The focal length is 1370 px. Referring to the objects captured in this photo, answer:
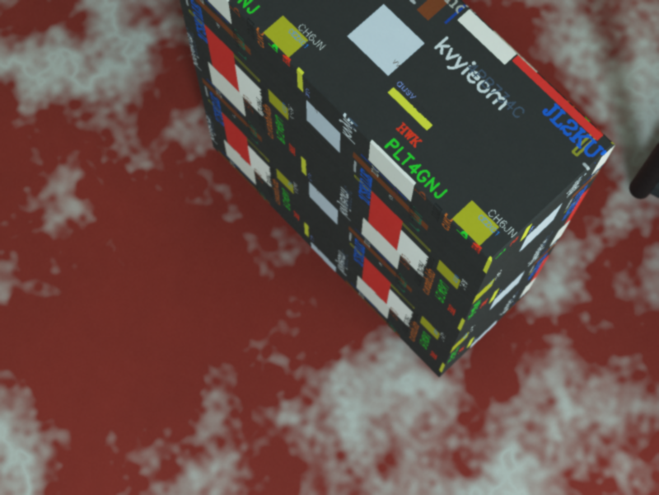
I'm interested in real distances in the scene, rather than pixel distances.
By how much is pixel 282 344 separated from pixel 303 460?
0.186ft

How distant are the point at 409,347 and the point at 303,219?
0.269 ft

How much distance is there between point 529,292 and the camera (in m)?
0.667

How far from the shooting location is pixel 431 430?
64.9 cm

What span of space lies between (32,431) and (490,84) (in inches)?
11.90

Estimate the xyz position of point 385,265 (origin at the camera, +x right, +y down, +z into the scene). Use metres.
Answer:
(0.023, 0.007, 0.575)

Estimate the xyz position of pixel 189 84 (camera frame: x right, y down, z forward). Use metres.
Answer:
(-0.071, -0.083, 0.696)

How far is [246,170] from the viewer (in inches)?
26.05

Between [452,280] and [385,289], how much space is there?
0.105 meters

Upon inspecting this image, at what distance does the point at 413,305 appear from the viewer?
588 mm

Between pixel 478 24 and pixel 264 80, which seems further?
pixel 264 80

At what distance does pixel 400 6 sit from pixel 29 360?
28.5cm

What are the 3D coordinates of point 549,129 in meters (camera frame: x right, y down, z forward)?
(0.074, -0.040, 0.462)

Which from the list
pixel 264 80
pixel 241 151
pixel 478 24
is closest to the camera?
pixel 478 24

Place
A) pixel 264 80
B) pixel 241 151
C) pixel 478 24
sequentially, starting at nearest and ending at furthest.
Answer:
pixel 478 24 → pixel 264 80 → pixel 241 151

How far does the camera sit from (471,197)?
1.494ft

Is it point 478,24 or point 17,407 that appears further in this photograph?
point 17,407

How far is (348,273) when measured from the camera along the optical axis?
64.6cm

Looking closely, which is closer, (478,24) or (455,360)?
(478,24)

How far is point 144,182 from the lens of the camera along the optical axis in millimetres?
682

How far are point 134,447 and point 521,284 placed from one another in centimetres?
19.8

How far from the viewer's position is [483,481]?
25.30 inches

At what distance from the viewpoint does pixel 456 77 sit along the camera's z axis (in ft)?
1.531
